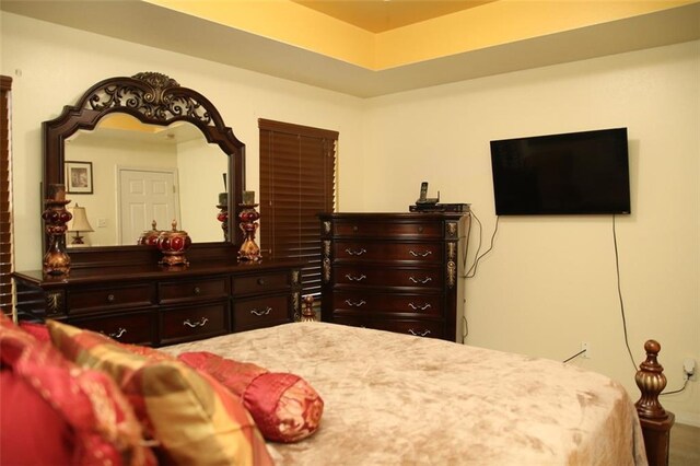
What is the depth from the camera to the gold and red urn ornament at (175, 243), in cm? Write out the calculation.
Edge pixels: (173, 220), (173, 267)
True size across the view ≈ 30.1 cm
Size in pixels = 267 − 220 = 47 px
Focal length ≈ 500 px
Distance from the camera = focal length × true size / size in pixels = 500 × 30.1 / 47 = 320.2 cm
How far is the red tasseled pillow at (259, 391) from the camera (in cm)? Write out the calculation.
Edge pixels: (200, 352), (298, 441)
True size across the view ≈ 32.7 cm
Size in pixels = √((298 − 200)² + (441 − 352)²) = 132 px
Distance from the camera = focal length × true size / size in pixels = 500 × 32.7 / 132 = 123.9 cm
